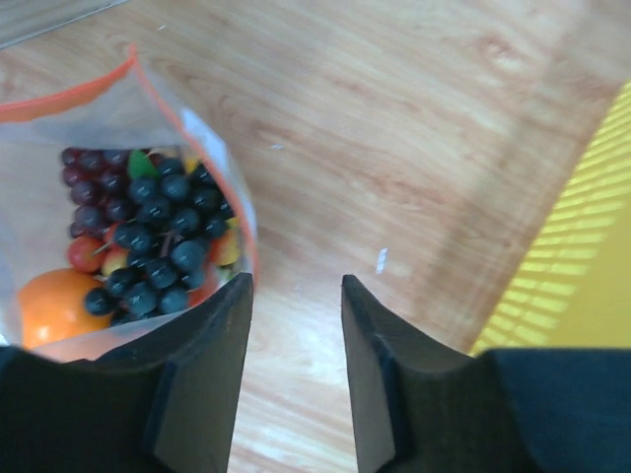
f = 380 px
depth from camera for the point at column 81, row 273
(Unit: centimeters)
26.4
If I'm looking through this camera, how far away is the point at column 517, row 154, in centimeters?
40.1
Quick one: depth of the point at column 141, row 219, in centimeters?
23.0
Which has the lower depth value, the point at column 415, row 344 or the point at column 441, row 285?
point at column 415, row 344
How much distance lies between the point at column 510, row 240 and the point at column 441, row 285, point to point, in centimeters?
8.8
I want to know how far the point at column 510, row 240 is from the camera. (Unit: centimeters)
39.8
